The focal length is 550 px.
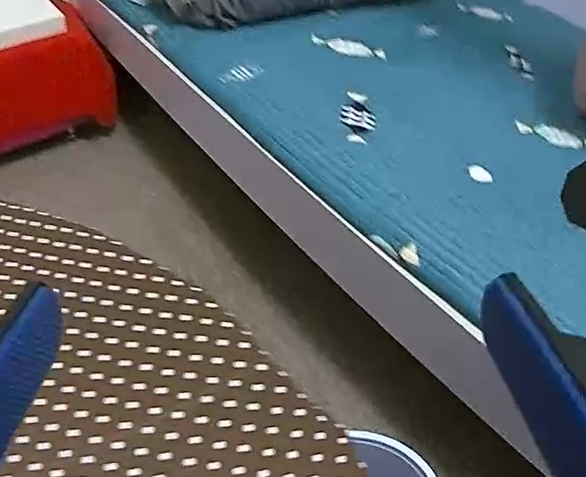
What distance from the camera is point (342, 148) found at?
91.0 centimetres

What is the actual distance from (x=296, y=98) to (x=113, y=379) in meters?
0.814

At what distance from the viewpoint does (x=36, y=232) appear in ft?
1.093

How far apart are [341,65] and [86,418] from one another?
3.303ft

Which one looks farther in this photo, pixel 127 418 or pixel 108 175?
pixel 108 175

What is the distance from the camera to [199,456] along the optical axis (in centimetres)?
24.9

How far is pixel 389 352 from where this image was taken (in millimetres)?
1130

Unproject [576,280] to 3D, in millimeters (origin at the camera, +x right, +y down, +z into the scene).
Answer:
(411, 77, 721)

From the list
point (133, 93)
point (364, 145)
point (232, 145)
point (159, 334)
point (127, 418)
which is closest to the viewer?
point (127, 418)

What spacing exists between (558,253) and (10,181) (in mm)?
1336

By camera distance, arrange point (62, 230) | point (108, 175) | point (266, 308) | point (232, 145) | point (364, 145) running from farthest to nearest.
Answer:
point (108, 175) → point (266, 308) → point (232, 145) → point (364, 145) → point (62, 230)

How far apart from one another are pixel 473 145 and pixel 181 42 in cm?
66.1

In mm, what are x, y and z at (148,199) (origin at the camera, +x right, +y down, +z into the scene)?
(-375, -96, 1382)

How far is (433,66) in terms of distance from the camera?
116.2cm

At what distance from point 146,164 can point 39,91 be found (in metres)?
0.363

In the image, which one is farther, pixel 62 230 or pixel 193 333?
pixel 62 230

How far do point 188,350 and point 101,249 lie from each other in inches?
3.68

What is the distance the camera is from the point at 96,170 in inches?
56.64

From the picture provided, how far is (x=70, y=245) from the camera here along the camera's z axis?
1.084ft

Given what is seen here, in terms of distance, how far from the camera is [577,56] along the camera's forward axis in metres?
1.300

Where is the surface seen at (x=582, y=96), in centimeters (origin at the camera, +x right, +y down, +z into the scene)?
(61.6, -27.2, 100.5)

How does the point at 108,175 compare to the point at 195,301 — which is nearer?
the point at 195,301

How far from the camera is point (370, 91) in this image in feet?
3.446
